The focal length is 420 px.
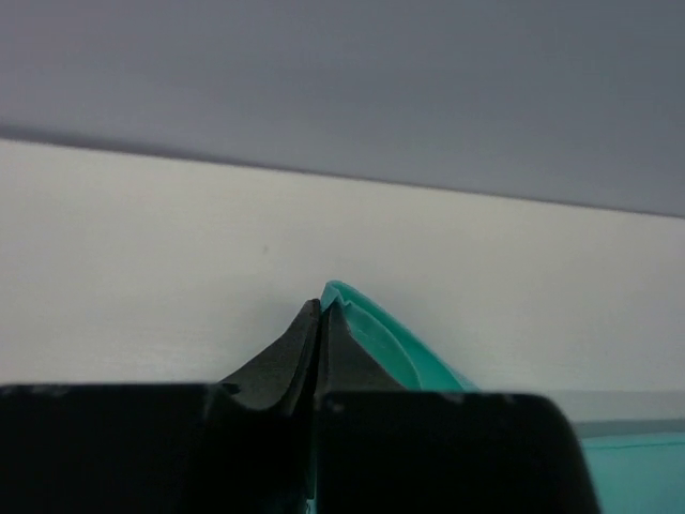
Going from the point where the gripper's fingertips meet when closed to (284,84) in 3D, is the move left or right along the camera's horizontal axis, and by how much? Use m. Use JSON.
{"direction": "left", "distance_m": 0.022}

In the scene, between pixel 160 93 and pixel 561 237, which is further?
pixel 561 237

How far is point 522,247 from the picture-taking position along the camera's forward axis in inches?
12.27

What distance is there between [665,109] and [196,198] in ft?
0.879

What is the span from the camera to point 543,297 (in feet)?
1.004

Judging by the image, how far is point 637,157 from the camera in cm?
25.8

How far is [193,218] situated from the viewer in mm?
266

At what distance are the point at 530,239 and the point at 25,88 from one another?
1.078 ft

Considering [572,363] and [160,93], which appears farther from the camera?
[572,363]

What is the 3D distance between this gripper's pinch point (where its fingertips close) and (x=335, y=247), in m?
0.134

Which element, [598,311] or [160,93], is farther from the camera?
[598,311]

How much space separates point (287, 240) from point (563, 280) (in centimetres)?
20.7

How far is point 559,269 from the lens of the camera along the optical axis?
1.030 ft

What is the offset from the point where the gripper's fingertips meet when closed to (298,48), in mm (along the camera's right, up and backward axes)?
(-13, 108, -30)

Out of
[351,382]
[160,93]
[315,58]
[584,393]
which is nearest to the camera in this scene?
[351,382]

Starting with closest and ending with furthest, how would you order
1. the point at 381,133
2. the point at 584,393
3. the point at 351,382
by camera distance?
the point at 351,382
the point at 381,133
the point at 584,393

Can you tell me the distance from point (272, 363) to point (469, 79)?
170mm

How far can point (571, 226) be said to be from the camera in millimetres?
325

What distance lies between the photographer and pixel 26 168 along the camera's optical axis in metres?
0.251

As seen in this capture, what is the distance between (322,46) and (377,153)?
94 millimetres

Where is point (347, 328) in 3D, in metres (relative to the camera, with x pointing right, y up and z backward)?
(0.002, -0.018, -0.114)

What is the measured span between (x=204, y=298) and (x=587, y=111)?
9.37 inches

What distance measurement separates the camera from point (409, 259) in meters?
0.290

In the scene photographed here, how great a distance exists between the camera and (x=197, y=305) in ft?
0.836

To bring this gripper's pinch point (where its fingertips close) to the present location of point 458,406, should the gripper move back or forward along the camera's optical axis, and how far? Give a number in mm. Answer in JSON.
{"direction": "back", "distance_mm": 117}

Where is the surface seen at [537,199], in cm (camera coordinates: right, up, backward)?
(14.9, 4.7, -31.5)

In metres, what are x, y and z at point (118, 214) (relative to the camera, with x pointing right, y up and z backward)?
(-0.137, 0.029, -0.257)
